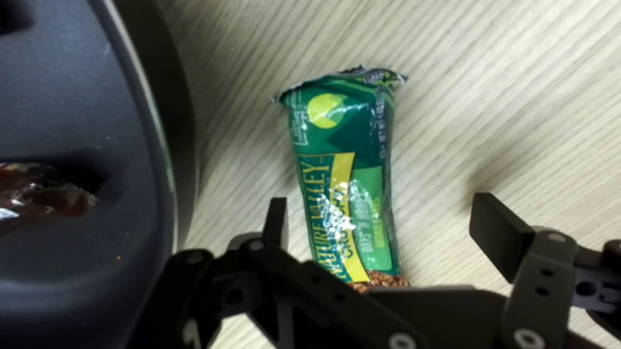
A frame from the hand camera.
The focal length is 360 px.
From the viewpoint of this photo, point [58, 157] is 184 mm away.
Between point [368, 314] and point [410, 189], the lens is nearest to point [368, 314].
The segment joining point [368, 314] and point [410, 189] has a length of 106 mm.
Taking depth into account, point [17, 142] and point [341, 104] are 170 mm apart.
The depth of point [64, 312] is 207 mm.
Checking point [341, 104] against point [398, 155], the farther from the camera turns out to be point [398, 155].
